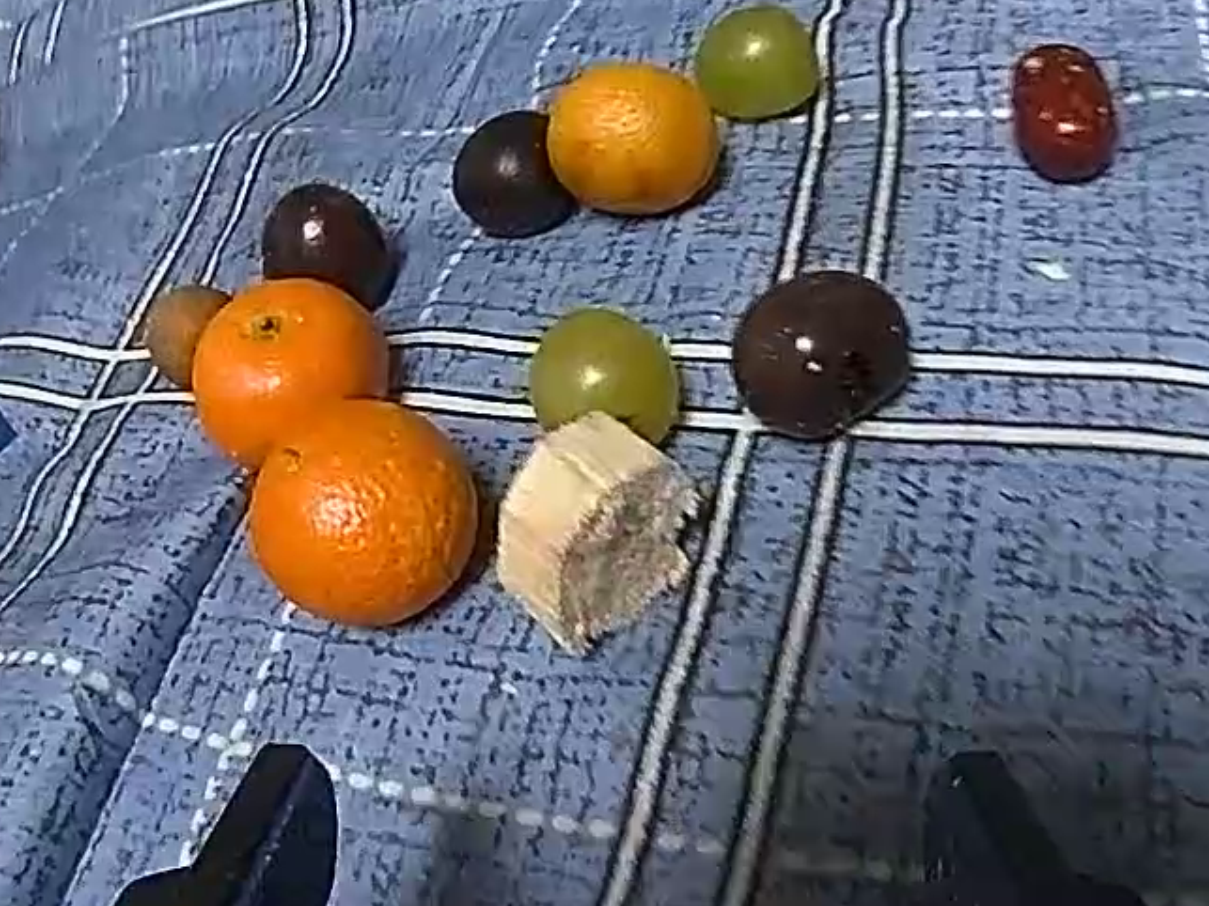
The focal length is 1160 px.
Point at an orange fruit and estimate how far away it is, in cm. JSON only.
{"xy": [363, 495], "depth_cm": 16.4}
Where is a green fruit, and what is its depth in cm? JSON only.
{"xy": [595, 359], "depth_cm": 18.0}
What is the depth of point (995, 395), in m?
0.178
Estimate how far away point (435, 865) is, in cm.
15.3
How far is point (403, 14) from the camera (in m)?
0.308
